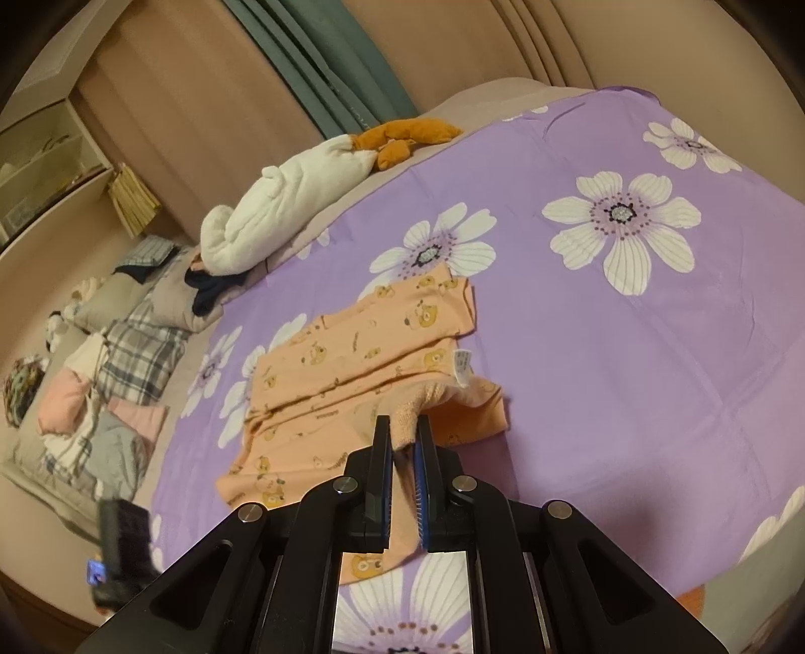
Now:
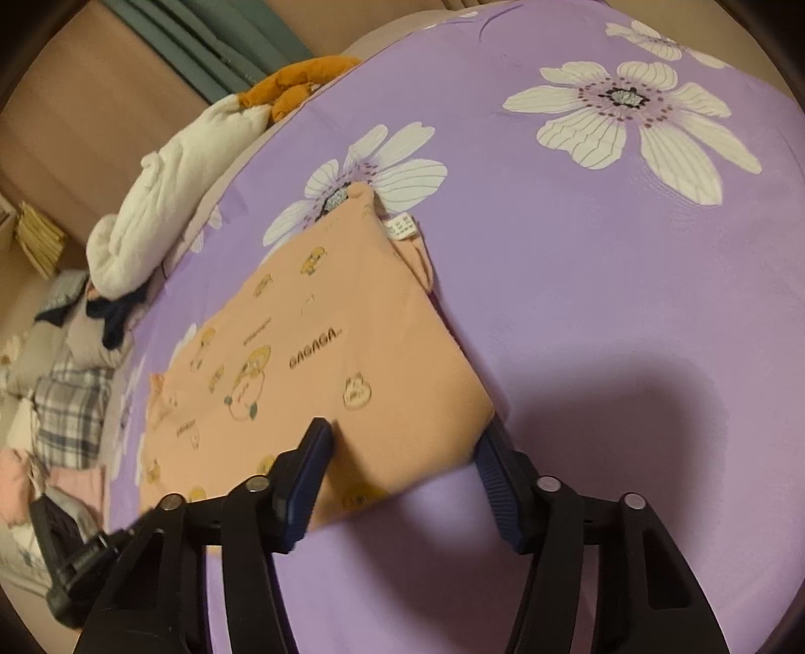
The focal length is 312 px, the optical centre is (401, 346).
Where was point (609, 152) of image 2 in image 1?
[586, 258]
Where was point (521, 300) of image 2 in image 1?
[511, 332]
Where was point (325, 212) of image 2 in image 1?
[419, 263]
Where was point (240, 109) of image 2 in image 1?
[352, 150]
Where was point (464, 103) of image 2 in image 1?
[519, 202]
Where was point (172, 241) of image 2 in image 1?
[281, 244]
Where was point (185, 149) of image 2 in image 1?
[305, 173]
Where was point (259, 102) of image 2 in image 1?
[368, 147]
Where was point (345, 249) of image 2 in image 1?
[432, 292]
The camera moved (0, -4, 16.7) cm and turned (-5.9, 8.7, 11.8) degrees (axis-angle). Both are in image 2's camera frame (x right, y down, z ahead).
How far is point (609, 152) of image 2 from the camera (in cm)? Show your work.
Match in image 1: (586, 258)
Lens distortion: too large to triangulate
Depth ~ 13.4 cm
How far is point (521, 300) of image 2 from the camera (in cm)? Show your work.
Match in image 1: (511, 332)
Lens distortion: small
With the camera's turn undone = (511, 332) rotated by (5.9, -8.7, -11.8) degrees = (453, 284)
Disparity in x = 453 - 521 = -68 px
Pixels from centre = 453 - 401 = 52 px
Depth = (focal length * move right - pixels from centre * move ahead) / disparity = (312 * 0 - 52 * 16.7) / (-68) = (0 - 868.4) / (-68) = -868.4 / (-68) = 12.8 cm
